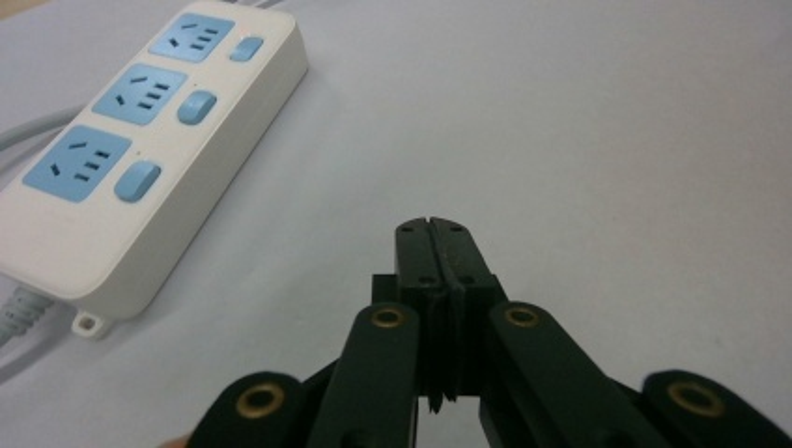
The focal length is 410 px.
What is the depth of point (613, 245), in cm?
16.8
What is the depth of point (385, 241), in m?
0.175
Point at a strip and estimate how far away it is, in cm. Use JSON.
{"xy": [141, 140], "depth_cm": 17.4}
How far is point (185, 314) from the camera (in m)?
0.165
